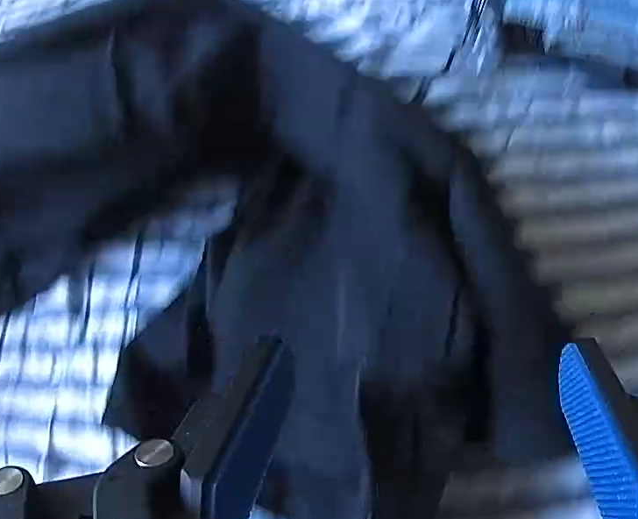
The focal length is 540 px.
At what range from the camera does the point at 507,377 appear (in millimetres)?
208

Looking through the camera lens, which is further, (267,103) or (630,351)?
(267,103)

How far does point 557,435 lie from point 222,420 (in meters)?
0.164

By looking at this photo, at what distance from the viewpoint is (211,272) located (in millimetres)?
262

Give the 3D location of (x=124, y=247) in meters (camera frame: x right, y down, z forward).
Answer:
(-0.109, -0.005, 0.290)

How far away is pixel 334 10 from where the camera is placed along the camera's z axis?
0.353 meters

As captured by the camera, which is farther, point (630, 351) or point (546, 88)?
point (546, 88)

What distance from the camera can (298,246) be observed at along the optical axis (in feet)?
0.829

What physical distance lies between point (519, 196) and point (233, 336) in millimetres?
160

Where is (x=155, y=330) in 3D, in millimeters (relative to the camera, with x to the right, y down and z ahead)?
(-79, 35, 253)

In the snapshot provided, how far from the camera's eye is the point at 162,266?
282 mm

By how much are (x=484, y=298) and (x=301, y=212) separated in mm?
95

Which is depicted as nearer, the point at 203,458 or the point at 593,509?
the point at 203,458

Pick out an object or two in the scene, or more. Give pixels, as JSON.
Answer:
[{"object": "pants", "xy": [88, 134]}]

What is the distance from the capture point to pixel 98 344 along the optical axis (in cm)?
26.6

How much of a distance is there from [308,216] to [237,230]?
0.123ft

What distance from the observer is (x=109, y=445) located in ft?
0.793

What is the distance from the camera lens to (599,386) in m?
0.087
